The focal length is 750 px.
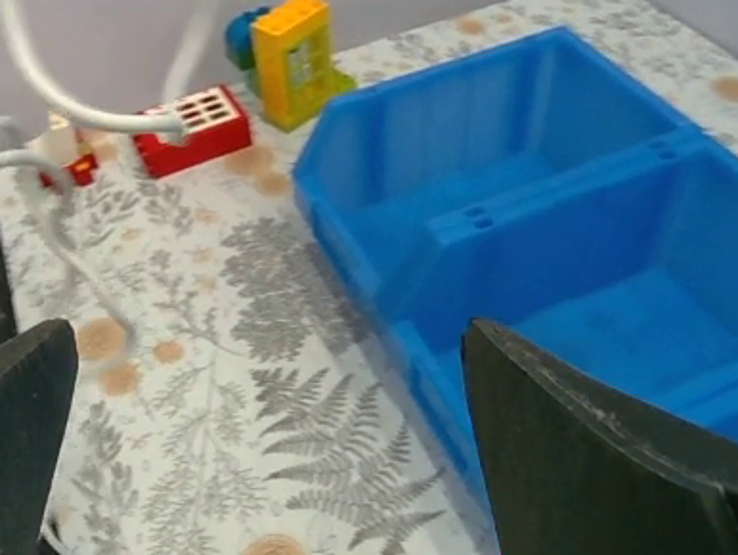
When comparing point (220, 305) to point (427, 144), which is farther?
point (427, 144)

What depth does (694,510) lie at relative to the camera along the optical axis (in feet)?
0.239

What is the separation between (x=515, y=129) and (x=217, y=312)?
0.291 m

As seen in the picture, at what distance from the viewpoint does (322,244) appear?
568 millimetres

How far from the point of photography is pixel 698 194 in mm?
518

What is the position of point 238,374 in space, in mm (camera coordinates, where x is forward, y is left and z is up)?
(521, 92, -67)

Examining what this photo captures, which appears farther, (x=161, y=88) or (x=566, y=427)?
(x=161, y=88)

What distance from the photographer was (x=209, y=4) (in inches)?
28.14

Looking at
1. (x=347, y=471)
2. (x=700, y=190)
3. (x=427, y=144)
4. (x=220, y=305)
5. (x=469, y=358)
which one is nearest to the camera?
(x=469, y=358)

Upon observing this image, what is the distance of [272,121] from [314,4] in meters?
0.116

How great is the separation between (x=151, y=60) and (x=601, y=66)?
0.431 meters

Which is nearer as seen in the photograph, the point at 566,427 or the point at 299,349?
the point at 566,427

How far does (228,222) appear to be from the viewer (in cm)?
61.7

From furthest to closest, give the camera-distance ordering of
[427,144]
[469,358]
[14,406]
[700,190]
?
[427,144], [700,190], [469,358], [14,406]

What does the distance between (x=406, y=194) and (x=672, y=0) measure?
1.304 feet

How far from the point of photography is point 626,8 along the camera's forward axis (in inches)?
32.43

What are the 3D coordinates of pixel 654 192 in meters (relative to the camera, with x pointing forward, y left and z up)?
(0.512, -0.184, 0.056)

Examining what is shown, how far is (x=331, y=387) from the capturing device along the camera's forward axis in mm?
515

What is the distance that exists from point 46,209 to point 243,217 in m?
0.179

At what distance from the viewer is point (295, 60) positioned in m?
0.642

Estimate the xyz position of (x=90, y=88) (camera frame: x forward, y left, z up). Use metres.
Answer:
(0.725, 0.281, 0.191)

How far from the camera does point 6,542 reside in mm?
108
